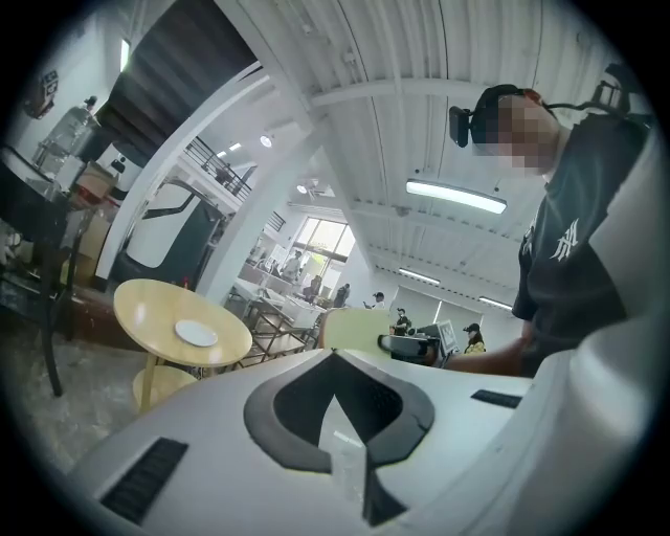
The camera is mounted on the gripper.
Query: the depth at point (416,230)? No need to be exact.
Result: 285 cm
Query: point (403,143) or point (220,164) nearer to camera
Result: point (403,143)
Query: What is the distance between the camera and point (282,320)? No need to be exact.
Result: 107 cm
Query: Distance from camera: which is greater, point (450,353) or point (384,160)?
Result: point (384,160)
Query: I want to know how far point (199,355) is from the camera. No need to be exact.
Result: 33 cm
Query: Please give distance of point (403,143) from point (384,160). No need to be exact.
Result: 37 cm
